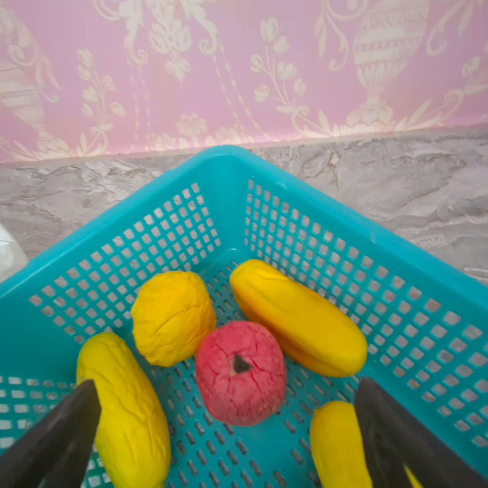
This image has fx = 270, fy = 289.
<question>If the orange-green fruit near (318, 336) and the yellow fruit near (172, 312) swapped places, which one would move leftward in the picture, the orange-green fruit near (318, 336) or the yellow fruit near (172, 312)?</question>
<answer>The orange-green fruit</answer>
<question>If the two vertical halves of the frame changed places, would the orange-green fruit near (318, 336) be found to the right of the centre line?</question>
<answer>No</answer>
